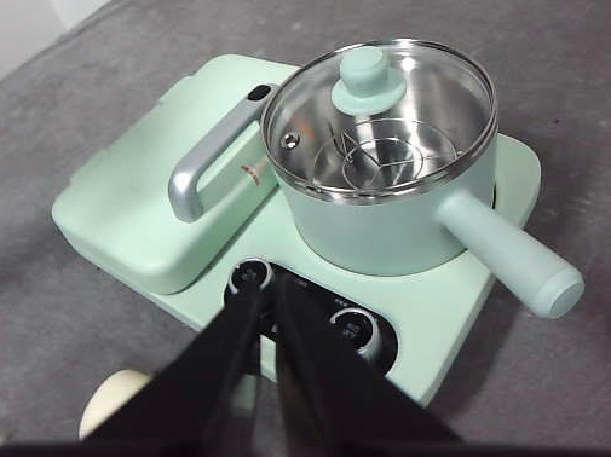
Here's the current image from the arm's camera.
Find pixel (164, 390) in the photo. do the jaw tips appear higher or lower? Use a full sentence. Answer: In the photo, the jaw tips appear higher than pixel (164, 390).
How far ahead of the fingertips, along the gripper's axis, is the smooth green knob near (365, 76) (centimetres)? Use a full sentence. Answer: Only counting the approach direction, the smooth green knob near (365, 76) is forward of the fingertip plane by 22.5 cm.
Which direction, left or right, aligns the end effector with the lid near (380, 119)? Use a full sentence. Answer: Relative to my fingers, the lid near (380, 119) is on my right.
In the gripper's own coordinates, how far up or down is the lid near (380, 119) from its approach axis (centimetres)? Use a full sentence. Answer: The up/down offset of the lid near (380, 119) from the tool axis, in the end effector's frame, is 3.0 cm down.
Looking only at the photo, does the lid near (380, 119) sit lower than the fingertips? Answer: No.
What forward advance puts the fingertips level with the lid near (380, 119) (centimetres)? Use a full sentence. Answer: Along the gripper's pointing direction, the lid near (380, 119) lies ahead of the fingertips by 24.2 cm.
